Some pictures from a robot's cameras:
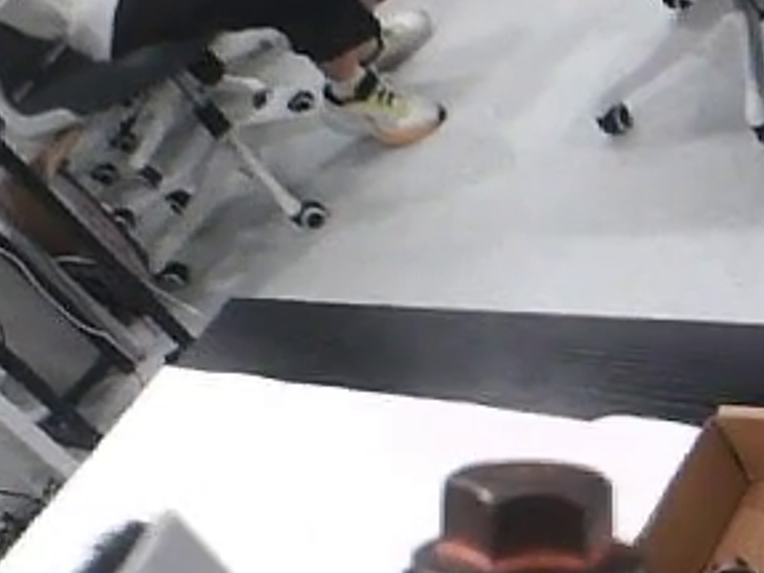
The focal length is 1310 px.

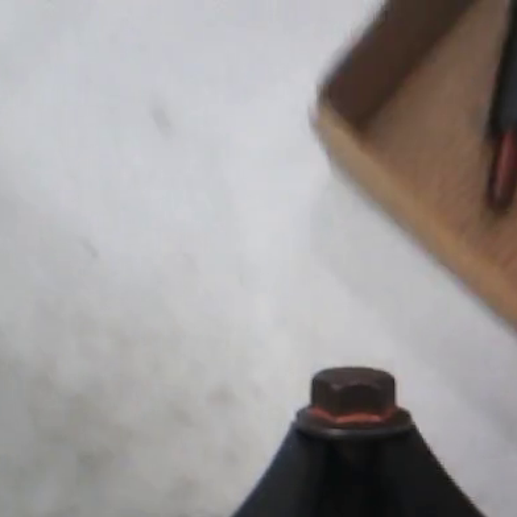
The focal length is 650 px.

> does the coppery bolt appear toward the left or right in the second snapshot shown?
right
